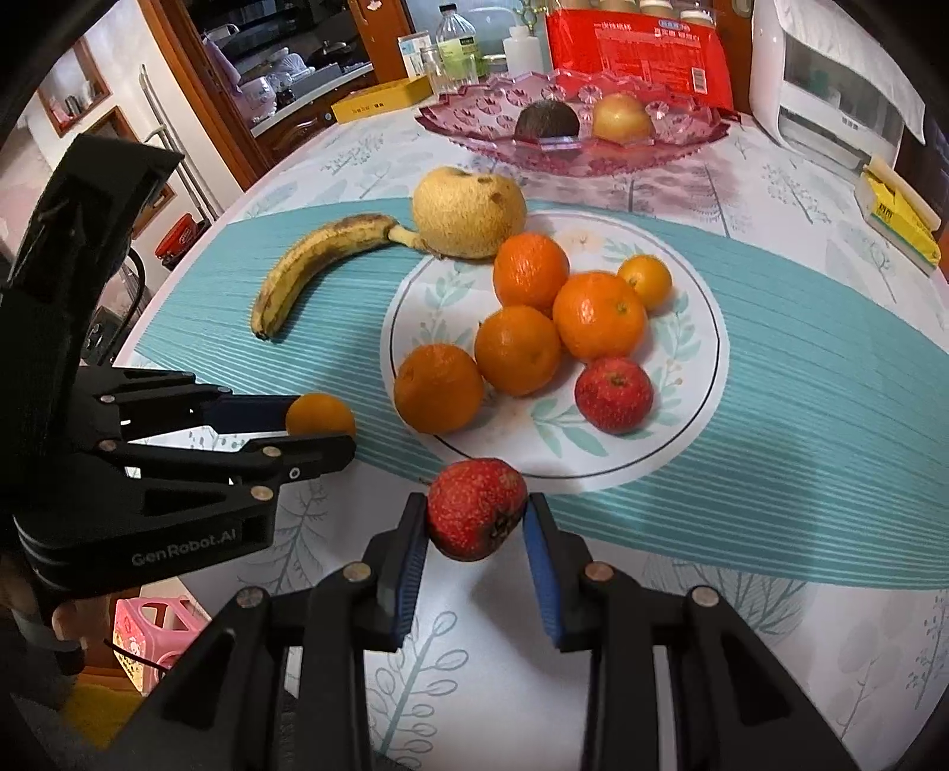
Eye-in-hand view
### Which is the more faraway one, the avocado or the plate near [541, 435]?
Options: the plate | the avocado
the avocado

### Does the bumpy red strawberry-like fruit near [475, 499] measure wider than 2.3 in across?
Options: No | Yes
No

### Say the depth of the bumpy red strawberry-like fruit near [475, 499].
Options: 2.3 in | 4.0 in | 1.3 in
4.0 in

